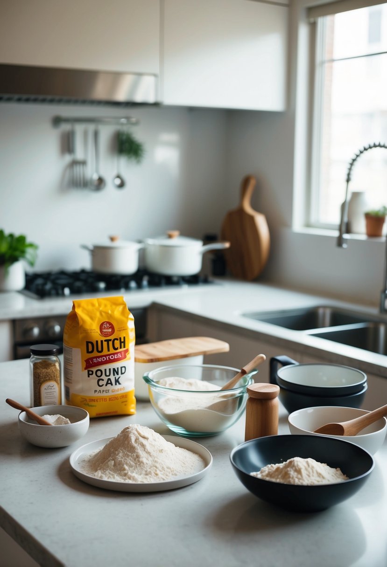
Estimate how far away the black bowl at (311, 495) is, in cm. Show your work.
Edge pixels: (231, 464), (375, 464)
Physical span ~ 22.2 cm
Span in the image = 375 - 231 = 144 px
Focal length ~ 640 px
Depth = focal length * physical span / span in the image = 640 * 22.2 / 144 = 98.7 cm
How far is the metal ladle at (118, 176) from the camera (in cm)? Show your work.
Edge pixels: (115, 134), (121, 189)
Physical span ~ 27.2 cm
Span in the image = sqrt((121 - 115)**2 + (189 - 134)**2) = 55 px
Depth = focal length * physical span / span in the image = 640 * 27.2 / 55 = 316.5 cm
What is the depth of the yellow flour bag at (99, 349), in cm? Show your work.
Edge pixels: (98, 297), (100, 417)
Physical span ~ 24.1 cm
Span in the image = sqrt((100 - 98)**2 + (417 - 297)**2) = 120 px
Depth = focal length * physical span / span in the image = 640 * 24.1 / 120 = 128.5 cm
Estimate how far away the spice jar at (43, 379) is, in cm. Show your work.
Edge pixels: (45, 344), (46, 405)
Physical span ~ 12.5 cm
Span in the image = sqrt((46 - 45)**2 + (405 - 344)**2) = 61 px
Depth = focal length * physical span / span in the image = 640 * 12.5 / 61 = 131.1 cm
